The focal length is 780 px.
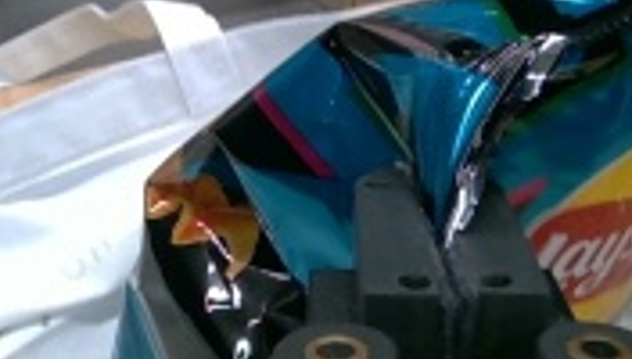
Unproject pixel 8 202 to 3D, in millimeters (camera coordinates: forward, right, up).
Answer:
(299, -116, -9)

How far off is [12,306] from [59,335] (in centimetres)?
2.0

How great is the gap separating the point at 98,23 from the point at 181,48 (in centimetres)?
9.7

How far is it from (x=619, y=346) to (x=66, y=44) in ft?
1.282

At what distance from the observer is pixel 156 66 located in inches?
12.34

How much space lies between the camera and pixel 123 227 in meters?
0.303

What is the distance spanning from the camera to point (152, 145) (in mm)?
319

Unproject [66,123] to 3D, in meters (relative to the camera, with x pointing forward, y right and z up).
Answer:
(0.305, -0.096, 0.022)

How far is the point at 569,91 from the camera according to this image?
119 millimetres

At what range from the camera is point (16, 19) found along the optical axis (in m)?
1.648

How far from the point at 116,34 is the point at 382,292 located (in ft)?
1.046

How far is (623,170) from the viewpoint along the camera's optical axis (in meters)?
0.132

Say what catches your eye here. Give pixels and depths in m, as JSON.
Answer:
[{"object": "chip bag", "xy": [579, 113], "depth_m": 0.122}]

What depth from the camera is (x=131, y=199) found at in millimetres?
310

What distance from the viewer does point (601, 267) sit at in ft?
0.460
